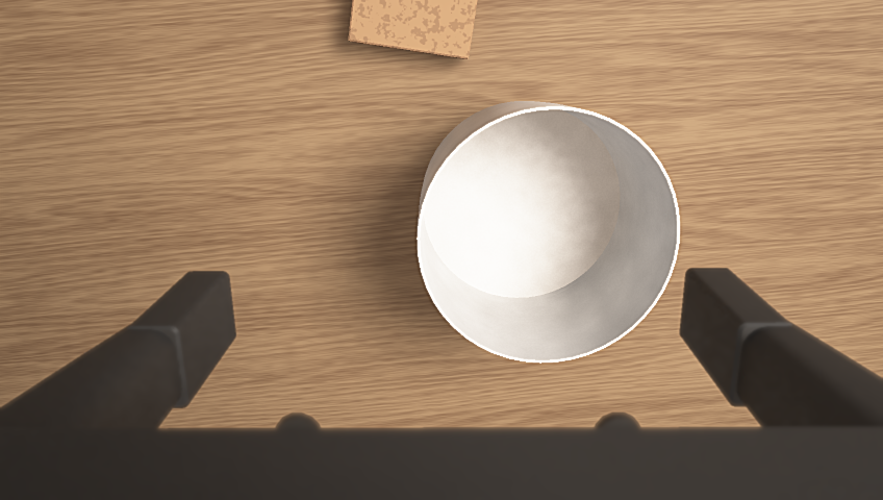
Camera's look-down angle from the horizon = 75 degrees
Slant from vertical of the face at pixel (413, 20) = 90 degrees
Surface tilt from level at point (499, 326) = 89 degrees
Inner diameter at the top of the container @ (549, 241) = 11.3 centimetres
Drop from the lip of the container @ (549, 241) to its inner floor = 8.3 centimetres
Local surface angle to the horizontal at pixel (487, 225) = 0 degrees
